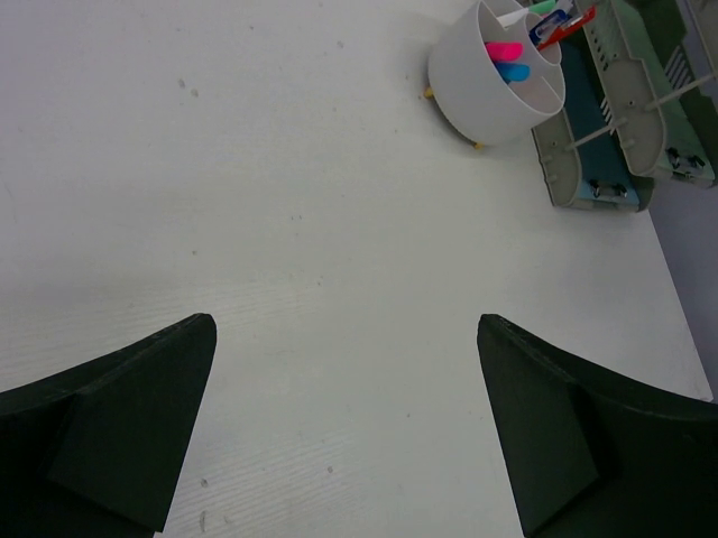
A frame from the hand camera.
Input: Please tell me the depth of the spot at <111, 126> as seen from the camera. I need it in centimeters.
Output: roughly 30 cm
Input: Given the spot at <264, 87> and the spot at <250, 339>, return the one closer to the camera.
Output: the spot at <250, 339>
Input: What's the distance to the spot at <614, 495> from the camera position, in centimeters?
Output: roughly 7 cm
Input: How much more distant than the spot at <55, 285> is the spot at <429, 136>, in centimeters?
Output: roughly 23 cm
